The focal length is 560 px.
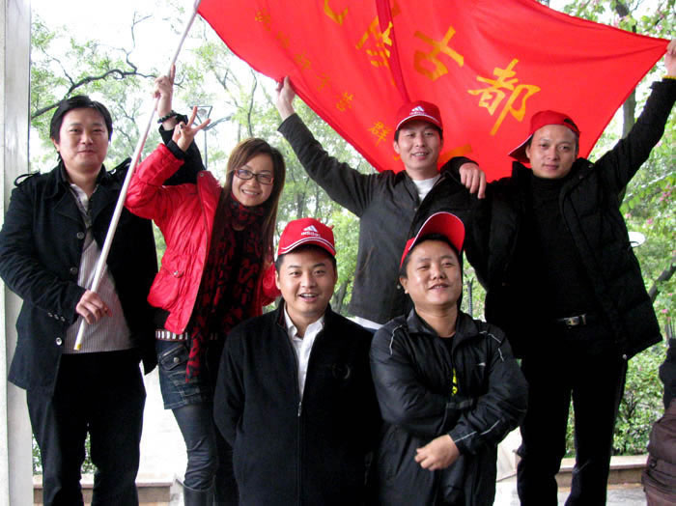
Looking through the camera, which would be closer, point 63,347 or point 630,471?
point 63,347

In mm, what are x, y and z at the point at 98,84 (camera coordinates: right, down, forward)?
(-2785, -1956, 6535)

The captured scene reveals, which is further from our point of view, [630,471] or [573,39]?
[630,471]

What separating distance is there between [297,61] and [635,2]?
4.85 m

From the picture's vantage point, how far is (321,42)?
2.94 m

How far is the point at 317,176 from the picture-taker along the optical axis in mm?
2631

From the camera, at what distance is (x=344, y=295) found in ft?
27.4

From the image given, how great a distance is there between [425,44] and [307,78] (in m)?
0.65

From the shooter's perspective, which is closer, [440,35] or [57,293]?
[57,293]

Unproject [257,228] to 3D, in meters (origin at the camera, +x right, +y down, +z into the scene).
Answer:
(-0.35, -0.11, 2.43)

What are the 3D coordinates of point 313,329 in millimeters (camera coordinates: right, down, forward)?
(-88, 276, 2023)

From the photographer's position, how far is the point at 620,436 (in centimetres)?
534

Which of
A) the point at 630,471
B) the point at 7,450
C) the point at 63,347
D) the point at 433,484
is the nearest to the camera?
the point at 433,484

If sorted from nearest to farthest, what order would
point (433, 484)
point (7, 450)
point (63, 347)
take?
point (433, 484) < point (63, 347) < point (7, 450)

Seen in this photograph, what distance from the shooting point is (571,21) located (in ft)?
9.05

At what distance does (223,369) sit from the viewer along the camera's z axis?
79.7 inches

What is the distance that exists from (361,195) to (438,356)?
0.96 m

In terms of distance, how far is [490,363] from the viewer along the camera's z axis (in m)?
1.92

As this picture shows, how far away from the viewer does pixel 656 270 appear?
9141 mm

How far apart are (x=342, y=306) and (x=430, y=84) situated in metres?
5.53

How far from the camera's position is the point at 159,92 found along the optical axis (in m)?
2.36

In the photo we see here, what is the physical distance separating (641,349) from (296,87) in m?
2.01

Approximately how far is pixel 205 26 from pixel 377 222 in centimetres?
611
